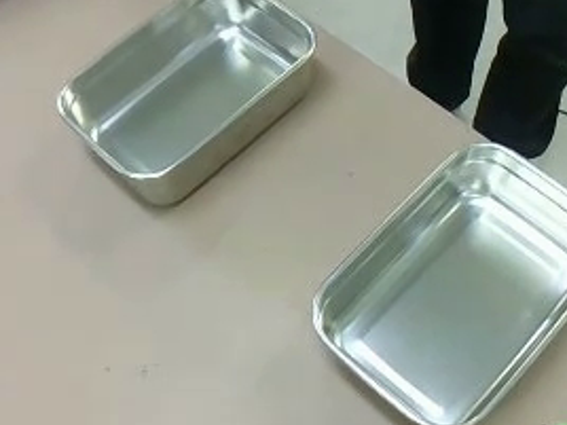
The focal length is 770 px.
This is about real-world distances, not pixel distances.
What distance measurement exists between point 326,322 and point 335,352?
0.021 metres

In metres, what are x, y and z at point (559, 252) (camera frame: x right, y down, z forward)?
(0.197, 0.028, 0.520)

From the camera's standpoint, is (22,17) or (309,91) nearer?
(309,91)

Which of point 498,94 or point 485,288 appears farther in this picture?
point 498,94

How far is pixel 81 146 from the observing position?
2.017 ft

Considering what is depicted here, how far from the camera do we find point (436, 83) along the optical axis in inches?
60.53

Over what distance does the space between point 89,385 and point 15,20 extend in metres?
0.386

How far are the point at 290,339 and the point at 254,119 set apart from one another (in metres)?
0.169

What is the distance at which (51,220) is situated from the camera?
0.582 metres

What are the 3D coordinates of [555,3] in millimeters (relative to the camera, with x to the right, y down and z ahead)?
(419, -327, 1103)

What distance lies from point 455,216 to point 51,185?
0.318 meters

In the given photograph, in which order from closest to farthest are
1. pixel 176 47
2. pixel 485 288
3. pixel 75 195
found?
1. pixel 485 288
2. pixel 75 195
3. pixel 176 47

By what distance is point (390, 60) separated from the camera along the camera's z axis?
1.805 metres

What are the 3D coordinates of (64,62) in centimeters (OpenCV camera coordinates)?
(-19.8, -13.7, 66.5)

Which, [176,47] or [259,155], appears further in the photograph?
[176,47]

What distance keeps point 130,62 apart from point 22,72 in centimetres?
12.4

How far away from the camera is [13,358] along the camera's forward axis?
0.526m

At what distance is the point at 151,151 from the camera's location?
1.991 feet

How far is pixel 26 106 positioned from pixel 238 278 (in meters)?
0.260

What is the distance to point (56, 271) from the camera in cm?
55.9

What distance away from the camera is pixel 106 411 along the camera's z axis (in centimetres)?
50.0

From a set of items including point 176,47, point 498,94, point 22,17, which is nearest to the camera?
point 176,47

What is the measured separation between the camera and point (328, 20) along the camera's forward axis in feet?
6.208
